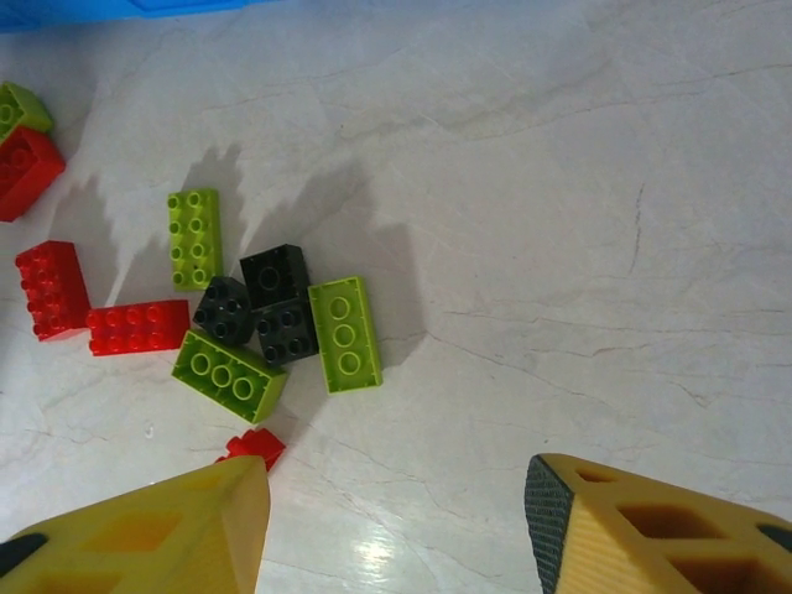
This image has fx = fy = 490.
From the camera's view, the space between the red lego at pixel (31, 161) and the lime green lego at pixel (193, 209) lies on which side of the red lego at pixel (31, 161), left or right?
right

If this image were mirrored top-to-bottom, would the red studded plastic brick at pixel (53, 285) then be to the right or left of the long lime green brick at pixel (227, 374)?
left

Splitting the image down the middle and listing items per half, on which half's list, left or right, does the red studded plastic brick at pixel (53, 285) not appear?
right

If the picture were mirrored vertically, on which side of the red lego at pixel (31, 161) would the long lime green brick at pixel (227, 374) show up, right or left?
right

